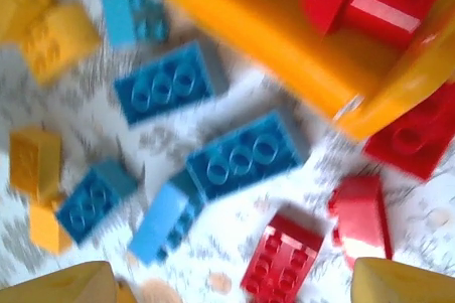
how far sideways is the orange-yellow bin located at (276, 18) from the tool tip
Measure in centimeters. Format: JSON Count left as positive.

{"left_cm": -2.0}

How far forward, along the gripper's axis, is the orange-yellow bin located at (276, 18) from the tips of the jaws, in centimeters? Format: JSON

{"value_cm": 10.6}

